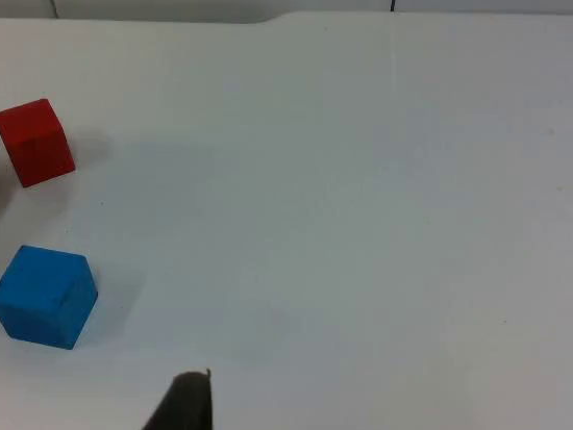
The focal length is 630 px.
Question: To be placed on the blue cube at column 44, row 297, does the red cube at column 29, row 126 have to go down or up in the frame?
Options: up | down
Answer: down

Question: Is the red cube at column 29, row 126 narrow enough to fit between the fingers when they open to 8.4 centimeters?
Options: No | Yes
Answer: Yes

